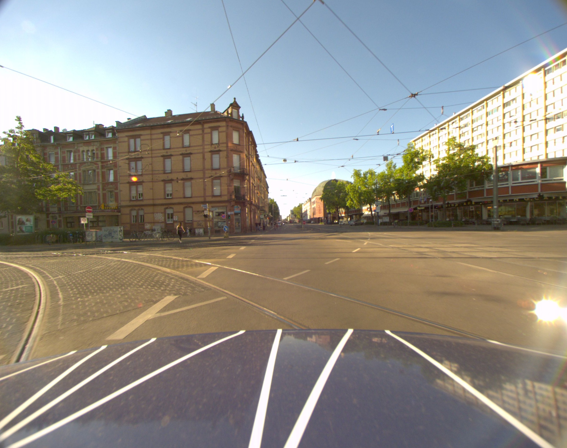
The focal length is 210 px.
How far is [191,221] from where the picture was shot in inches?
1224

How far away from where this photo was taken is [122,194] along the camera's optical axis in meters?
32.1

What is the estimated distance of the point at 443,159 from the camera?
31.9 meters

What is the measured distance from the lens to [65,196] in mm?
28697

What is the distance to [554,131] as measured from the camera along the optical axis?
49474 mm

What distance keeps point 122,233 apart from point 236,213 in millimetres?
13374

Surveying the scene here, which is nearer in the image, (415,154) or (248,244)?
(248,244)

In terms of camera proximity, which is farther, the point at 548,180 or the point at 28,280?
the point at 548,180

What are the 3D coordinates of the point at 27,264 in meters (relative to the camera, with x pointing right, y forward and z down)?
(-11.64, 9.32, 1.84)

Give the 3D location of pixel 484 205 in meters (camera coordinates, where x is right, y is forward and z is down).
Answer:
(30.10, 32.04, -2.71)

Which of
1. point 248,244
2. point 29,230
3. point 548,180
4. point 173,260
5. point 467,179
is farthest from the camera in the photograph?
point 467,179

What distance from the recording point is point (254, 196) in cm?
3780

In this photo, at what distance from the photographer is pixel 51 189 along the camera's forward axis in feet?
89.1

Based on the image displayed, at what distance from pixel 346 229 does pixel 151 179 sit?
100 feet

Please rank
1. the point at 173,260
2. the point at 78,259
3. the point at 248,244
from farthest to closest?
the point at 248,244 > the point at 78,259 > the point at 173,260

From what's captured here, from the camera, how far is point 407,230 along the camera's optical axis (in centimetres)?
1229

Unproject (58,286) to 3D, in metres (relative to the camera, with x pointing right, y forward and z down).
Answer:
(-6.23, 5.68, 1.73)

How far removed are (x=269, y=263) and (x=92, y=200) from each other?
38.9m

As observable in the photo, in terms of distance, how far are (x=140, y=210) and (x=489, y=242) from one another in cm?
3834

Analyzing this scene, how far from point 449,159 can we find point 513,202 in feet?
37.9

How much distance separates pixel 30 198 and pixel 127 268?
1154 inches

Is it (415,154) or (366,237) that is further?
(415,154)

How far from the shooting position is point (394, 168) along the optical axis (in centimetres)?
4589
